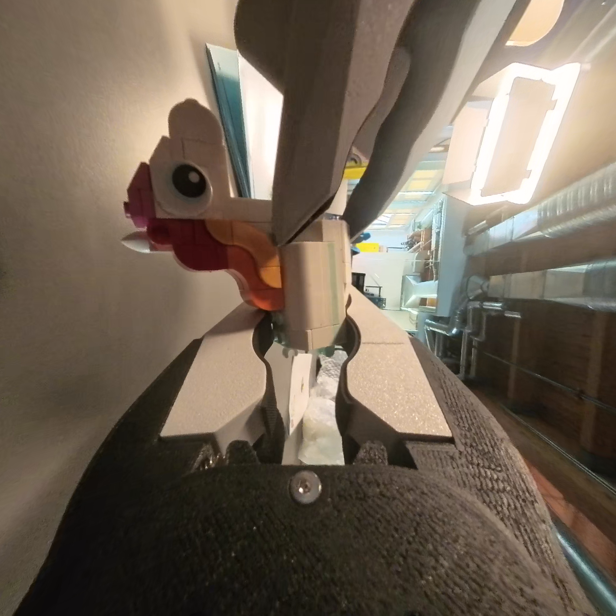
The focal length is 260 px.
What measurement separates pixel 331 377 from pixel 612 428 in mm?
3436

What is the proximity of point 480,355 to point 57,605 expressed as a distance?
564.2 centimetres

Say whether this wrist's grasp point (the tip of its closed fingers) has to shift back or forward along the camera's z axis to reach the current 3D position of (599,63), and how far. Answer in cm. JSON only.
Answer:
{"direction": "forward", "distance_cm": 220.1}

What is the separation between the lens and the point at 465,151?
686 millimetres

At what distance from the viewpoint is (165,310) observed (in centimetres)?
13.1

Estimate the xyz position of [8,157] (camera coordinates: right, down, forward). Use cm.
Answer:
(-8.1, -4.0, 7.0)

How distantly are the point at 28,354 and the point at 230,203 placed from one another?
0.07 meters

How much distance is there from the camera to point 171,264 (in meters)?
0.13

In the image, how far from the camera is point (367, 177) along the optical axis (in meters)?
0.11

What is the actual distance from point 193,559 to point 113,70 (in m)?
0.15

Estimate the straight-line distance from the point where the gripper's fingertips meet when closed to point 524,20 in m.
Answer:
0.59

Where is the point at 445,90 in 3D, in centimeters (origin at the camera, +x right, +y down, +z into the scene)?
(4.7, -7.4, 8.8)

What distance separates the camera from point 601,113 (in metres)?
2.55

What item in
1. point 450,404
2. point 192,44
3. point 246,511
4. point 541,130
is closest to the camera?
point 246,511

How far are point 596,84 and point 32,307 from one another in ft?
14.68

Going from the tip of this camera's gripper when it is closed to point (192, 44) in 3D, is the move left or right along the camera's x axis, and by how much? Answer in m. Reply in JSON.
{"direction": "left", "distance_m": 0.061}

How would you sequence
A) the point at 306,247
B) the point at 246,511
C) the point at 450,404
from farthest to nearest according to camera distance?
the point at 306,247
the point at 450,404
the point at 246,511

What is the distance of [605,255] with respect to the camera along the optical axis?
2550 mm

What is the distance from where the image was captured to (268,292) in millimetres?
95

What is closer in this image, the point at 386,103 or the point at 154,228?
the point at 154,228

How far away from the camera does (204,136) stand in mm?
75

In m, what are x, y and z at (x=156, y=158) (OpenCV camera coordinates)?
(-0.042, -0.041, 0.071)

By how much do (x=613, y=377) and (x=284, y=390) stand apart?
141.04 inches

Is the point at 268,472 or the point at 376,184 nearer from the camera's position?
the point at 268,472

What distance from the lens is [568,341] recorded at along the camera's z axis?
10.349 feet

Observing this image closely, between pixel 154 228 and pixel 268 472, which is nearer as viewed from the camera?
pixel 268 472

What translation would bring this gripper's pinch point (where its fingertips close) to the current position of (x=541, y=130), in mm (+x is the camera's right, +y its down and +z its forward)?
(402, -293, 292)
